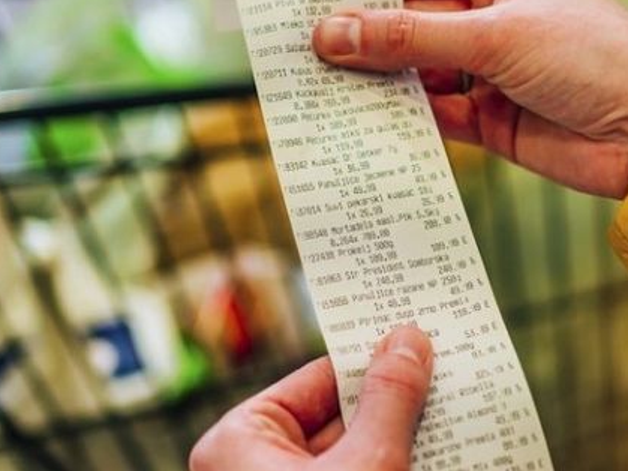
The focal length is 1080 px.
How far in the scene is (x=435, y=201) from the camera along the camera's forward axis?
48 cm

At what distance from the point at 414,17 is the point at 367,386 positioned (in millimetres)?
177

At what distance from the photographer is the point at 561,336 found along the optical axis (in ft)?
3.33

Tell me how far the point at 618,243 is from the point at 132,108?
0.94 ft

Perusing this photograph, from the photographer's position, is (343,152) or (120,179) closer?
(343,152)

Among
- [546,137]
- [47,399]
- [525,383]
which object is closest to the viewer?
[525,383]

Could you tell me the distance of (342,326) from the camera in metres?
0.46

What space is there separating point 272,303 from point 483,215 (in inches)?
8.4

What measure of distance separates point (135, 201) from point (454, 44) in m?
0.53

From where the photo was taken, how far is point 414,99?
0.51 m

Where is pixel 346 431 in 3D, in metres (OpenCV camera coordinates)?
(0.01, 0.08, 0.43)

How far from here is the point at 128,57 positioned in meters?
1.10

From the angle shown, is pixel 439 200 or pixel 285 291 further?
pixel 285 291

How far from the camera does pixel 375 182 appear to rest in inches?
19.0

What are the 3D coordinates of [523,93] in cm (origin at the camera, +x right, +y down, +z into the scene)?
(11, -7, 54)

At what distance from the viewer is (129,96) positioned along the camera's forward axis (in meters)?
0.62

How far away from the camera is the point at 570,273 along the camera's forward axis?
1009mm

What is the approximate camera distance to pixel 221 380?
934 mm

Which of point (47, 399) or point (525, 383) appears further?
point (47, 399)

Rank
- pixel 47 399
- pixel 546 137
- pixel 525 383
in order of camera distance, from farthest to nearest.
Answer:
1. pixel 47 399
2. pixel 546 137
3. pixel 525 383

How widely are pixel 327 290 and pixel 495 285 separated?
0.57 metres

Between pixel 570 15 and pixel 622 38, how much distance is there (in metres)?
0.03

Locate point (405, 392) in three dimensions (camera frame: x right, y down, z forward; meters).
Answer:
(0.04, 0.06, 0.43)
